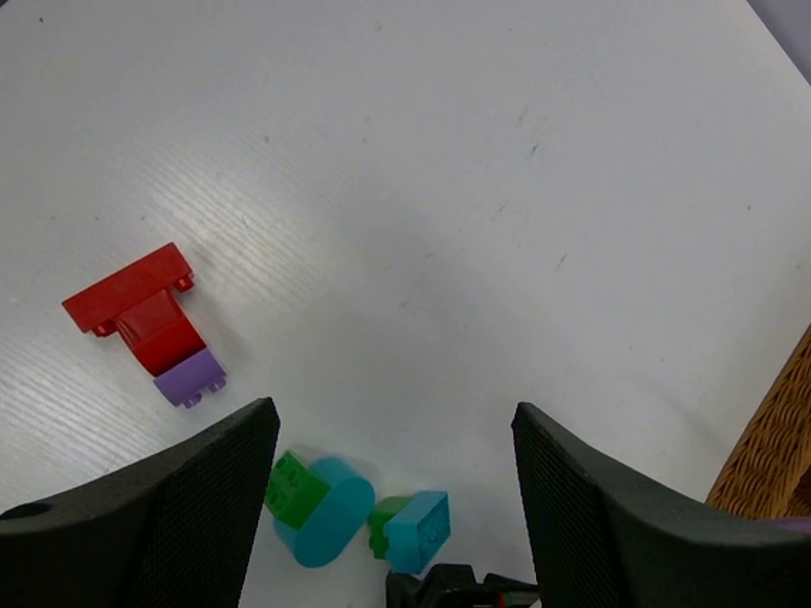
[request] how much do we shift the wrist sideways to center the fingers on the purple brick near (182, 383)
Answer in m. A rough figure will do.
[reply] left: 0.12 m
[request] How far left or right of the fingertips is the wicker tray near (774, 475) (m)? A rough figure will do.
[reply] right: 0.30 m
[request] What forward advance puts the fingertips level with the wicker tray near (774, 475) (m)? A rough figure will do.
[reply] 0.12 m
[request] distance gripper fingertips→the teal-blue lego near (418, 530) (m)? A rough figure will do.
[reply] 0.22 m
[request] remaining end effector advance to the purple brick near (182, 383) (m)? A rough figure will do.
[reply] 0.09 m
